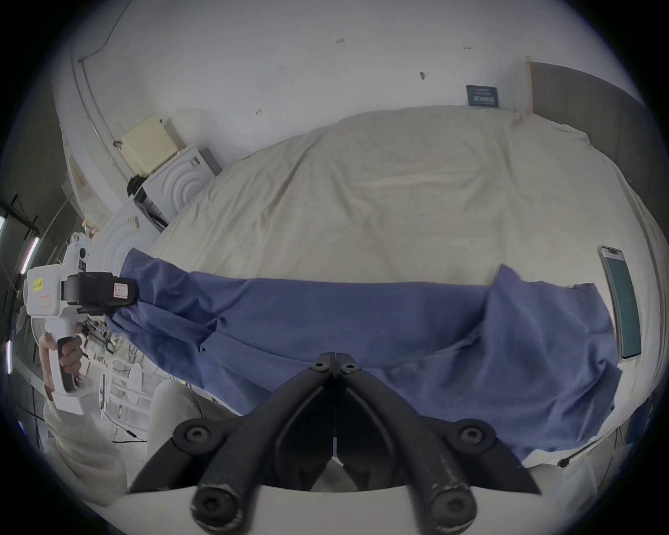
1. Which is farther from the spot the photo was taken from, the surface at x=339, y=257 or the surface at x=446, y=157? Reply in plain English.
I think the surface at x=446, y=157.
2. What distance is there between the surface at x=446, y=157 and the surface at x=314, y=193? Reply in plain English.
Best guess: 281 mm.
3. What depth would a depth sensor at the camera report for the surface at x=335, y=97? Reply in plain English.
It's about 810 mm away.
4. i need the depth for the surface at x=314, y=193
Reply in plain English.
I'd say 381 mm.
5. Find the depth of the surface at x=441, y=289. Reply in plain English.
Around 170 mm.
